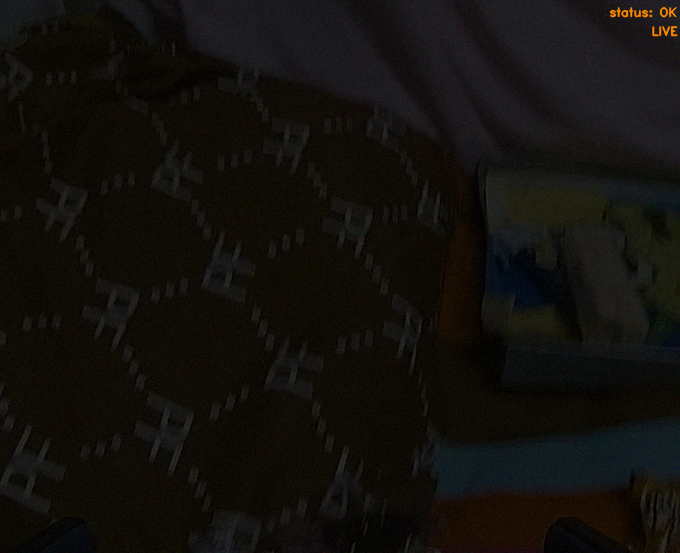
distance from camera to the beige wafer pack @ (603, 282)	41.8 cm.
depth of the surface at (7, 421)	29.1 cm.
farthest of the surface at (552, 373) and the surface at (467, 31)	The surface at (467, 31).
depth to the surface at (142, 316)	35.9 cm.
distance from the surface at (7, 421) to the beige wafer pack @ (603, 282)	35.1 cm.
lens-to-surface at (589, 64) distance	56.2 cm.
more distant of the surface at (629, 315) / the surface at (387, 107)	The surface at (387, 107).
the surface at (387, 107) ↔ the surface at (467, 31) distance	9.7 cm.
